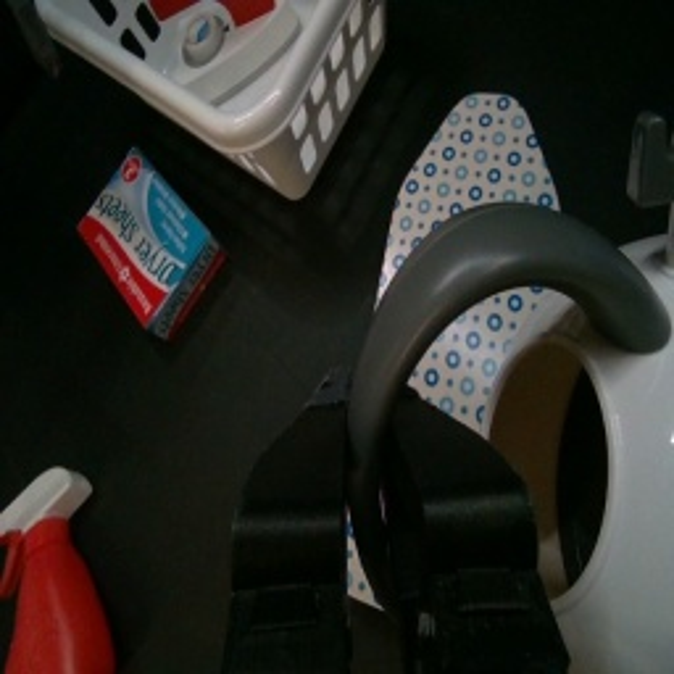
Q1. At which pixel can you see the table, and how far away, in inches? If something is missing from the image, reply 'N/A'.
A1. x=235, y=396, 13.1 in

